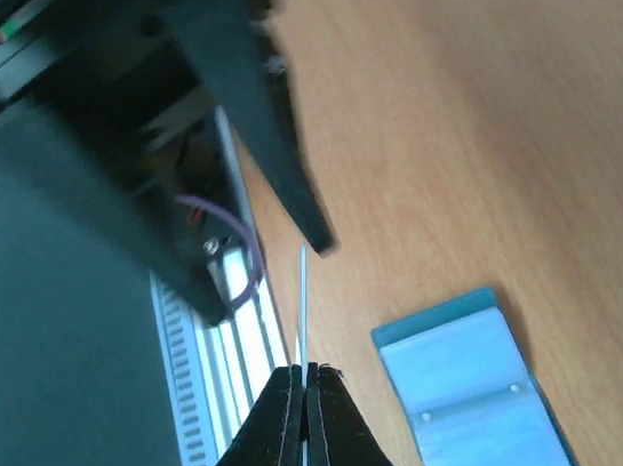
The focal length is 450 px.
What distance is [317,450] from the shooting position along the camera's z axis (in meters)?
0.064

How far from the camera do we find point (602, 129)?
1.210 feet

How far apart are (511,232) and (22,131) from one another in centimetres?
35.5

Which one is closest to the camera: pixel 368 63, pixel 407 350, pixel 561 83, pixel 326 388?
pixel 326 388

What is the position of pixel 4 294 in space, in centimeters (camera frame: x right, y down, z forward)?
(-39.5, 7.9, 56.4)

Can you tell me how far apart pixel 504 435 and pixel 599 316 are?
0.373 ft

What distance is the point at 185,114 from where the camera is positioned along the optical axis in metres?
0.165

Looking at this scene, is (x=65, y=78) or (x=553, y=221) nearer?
(x=65, y=78)

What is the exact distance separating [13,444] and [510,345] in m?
0.537

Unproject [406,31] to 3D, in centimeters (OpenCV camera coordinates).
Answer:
(9.6, -20.5, 45.5)

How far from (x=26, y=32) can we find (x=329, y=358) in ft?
1.132

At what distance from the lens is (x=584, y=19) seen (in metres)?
0.395

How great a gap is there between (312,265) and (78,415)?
12.08 inches

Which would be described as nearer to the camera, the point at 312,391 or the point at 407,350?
the point at 312,391

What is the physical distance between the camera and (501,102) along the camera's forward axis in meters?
0.404

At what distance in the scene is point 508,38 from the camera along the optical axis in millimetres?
416

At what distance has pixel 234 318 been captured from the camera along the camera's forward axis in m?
0.442

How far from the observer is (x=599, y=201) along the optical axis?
0.357m

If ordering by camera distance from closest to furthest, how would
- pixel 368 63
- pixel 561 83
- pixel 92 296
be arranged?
1. pixel 561 83
2. pixel 368 63
3. pixel 92 296

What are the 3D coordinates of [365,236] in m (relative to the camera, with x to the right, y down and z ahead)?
(0.049, 0.004, 0.417)

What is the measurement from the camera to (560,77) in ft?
1.281

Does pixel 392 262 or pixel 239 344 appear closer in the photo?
pixel 392 262

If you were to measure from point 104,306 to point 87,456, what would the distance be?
0.155 m
